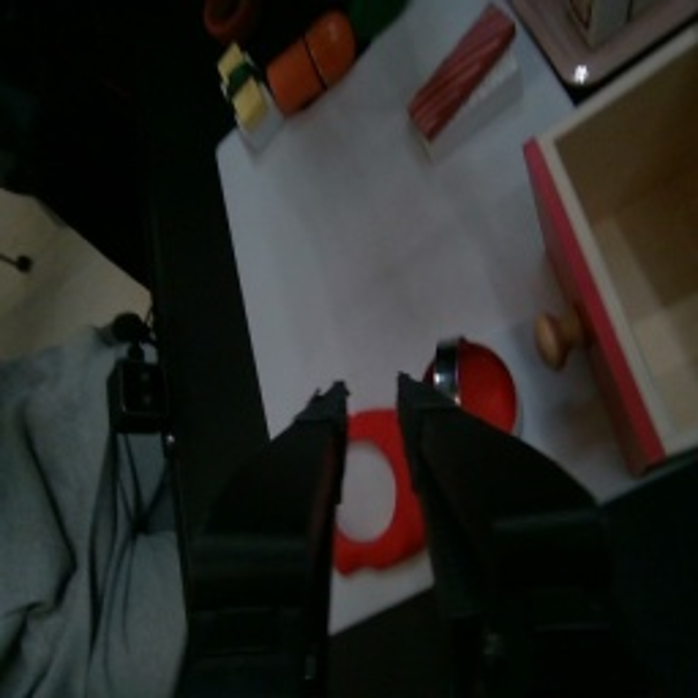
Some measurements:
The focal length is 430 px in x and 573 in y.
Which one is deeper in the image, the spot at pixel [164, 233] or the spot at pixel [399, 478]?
the spot at pixel [164, 233]
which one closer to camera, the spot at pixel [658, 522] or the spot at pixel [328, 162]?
the spot at pixel [658, 522]
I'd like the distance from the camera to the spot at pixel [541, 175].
17.9 centimetres
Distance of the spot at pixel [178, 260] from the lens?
42.7 centimetres
